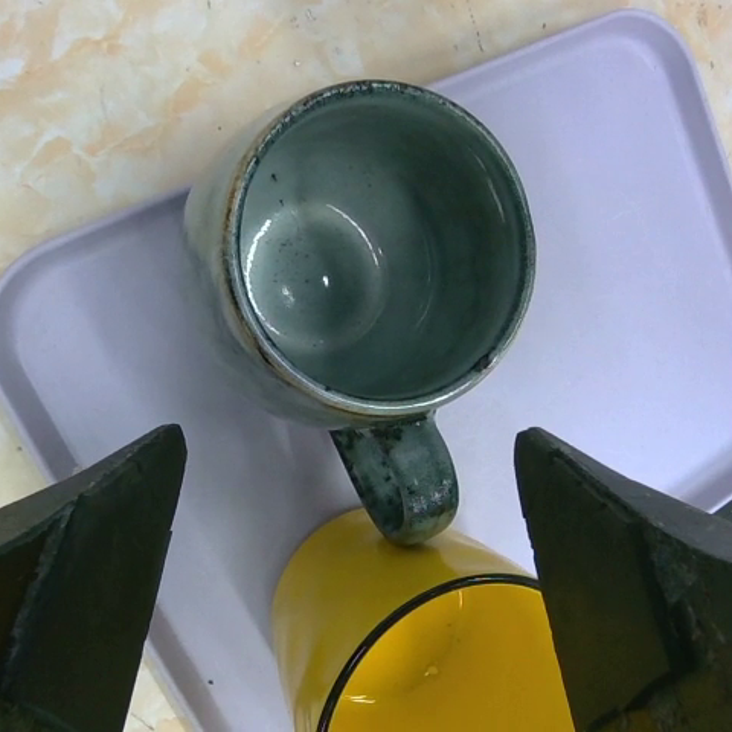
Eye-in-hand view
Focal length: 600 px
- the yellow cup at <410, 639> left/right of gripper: right
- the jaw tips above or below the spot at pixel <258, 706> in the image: above
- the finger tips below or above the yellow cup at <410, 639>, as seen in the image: above
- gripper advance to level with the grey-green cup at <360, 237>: 10 centimetres
